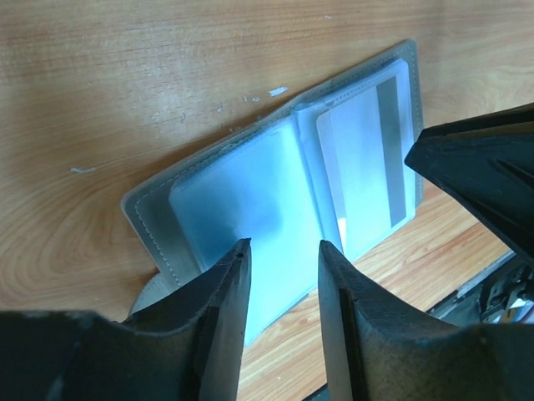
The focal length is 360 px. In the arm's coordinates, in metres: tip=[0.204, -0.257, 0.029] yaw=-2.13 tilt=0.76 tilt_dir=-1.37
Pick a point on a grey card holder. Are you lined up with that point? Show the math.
Grey card holder: pixel (303, 181)
Going straight down, the gripper lands at: (262, 231)
Offset right in the image: about 0.022 m
Offset up in the image: about 0.020 m
Image right, in the arm's axes = (cos(yaw), sin(yaw)) = (cos(-2.13), sin(-2.13)) = (-0.531, -0.848)
Image up, in the arm's axes = (-sin(yaw), cos(yaw)) = (0.848, -0.531)
Move = offset right * image right + offset up * image up = 0.022 * (-0.531, -0.848) + 0.020 * (0.848, -0.531) = (0.005, -0.029) m
New position = tip + move = (0.204, -0.257) + (0.005, -0.029) = (0.209, -0.286) m
Distance to move = sqrt(0.005^2 + (-0.029)^2) = 0.029 m
Lined up (within 0.02 m)? 0.029 >= 0.02, so no
